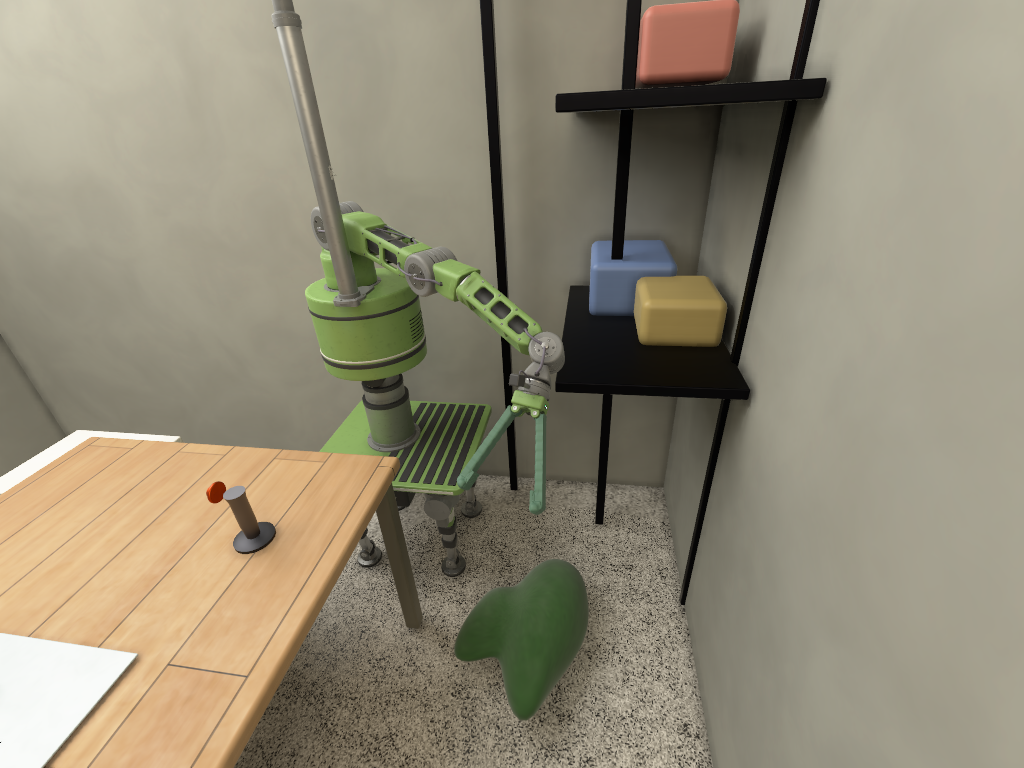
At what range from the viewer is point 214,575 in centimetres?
100.0

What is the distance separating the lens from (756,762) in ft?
3.158

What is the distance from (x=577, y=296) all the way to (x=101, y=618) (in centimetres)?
150.2

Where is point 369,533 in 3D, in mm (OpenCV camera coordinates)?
(-623, 653, 2025)

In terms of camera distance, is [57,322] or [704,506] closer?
[704,506]

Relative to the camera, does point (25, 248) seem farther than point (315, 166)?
Yes

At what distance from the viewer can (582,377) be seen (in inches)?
45.23

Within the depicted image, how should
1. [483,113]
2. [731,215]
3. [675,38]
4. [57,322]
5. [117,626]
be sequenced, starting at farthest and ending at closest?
[57,322] → [483,113] → [731,215] → [675,38] → [117,626]

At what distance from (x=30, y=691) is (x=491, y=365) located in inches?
60.54

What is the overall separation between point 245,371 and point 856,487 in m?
2.378

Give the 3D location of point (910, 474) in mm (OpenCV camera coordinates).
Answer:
(468, 106, 544)

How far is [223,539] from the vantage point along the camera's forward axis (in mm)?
1087

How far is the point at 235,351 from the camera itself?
2178mm

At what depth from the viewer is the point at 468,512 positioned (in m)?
2.075

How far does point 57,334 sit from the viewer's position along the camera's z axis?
90.49 inches

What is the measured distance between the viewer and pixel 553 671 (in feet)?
4.372

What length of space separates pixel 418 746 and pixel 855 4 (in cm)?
189.9

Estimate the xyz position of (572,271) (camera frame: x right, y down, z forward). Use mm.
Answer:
(227, -423, 1741)

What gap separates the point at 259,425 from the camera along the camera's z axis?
2.395 metres

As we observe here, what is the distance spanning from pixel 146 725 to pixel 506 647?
896mm

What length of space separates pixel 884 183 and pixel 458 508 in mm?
1884

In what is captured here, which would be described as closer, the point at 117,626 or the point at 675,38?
the point at 117,626

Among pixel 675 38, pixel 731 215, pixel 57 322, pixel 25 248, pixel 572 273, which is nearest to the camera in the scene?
pixel 675 38
